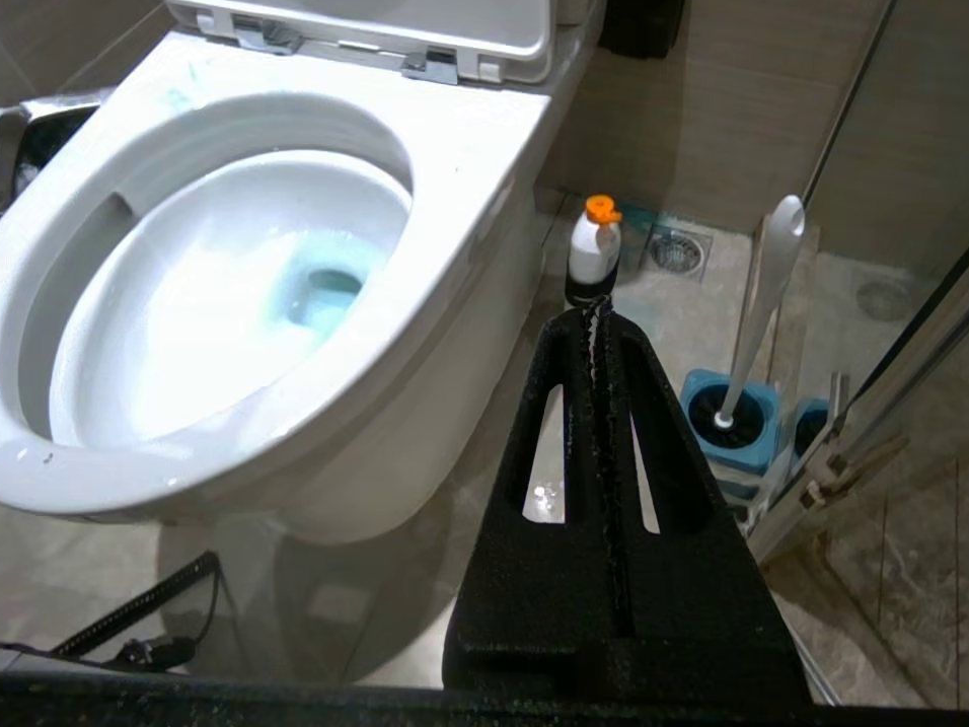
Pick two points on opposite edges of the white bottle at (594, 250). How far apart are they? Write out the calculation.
Real size: about 6.0 cm
Endpoints: (570, 248), (620, 254)
Size in pixels = sqrt((620 - 570)^2 + (254 - 248)^2) = 50 px
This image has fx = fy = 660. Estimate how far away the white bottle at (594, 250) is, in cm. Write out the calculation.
Distance from the camera = focal length * real size / size in pixels = 660 * 6.0 / 50 = 79.2 cm
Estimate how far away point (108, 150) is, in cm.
56.8
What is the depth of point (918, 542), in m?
0.767
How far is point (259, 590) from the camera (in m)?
0.762
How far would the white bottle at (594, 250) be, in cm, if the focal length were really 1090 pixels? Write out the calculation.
Distance from the camera = focal length * real size / size in pixels = 1090 * 6.0 / 50 = 130.8 cm
